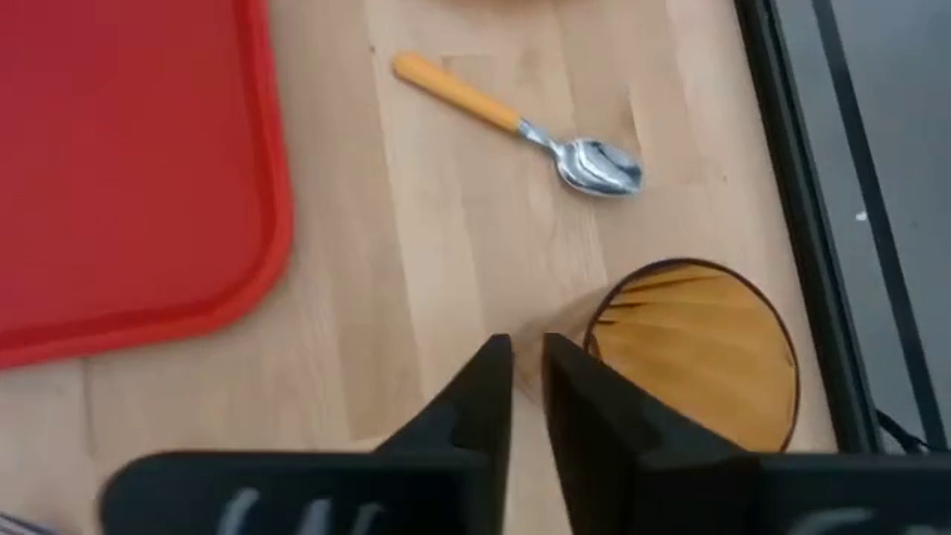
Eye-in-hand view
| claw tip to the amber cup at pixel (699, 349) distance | 12 centimetres |
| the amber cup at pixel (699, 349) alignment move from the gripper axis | 8 centimetres right, 4 centimetres down |
